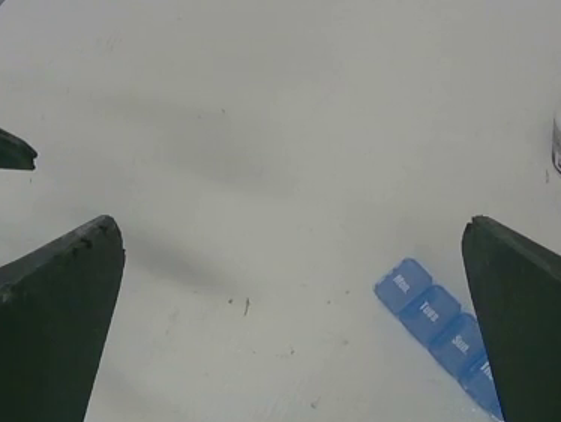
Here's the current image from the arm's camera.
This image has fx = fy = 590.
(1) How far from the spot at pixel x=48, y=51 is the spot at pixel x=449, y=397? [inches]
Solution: 25.5
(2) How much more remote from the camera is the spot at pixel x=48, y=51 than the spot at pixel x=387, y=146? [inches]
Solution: 9.7
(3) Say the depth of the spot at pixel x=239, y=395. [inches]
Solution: 18.3
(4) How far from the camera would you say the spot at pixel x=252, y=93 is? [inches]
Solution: 23.8
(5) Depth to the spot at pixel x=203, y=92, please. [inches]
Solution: 24.9
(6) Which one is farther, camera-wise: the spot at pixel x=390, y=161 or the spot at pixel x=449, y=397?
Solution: spot at pixel x=390, y=161
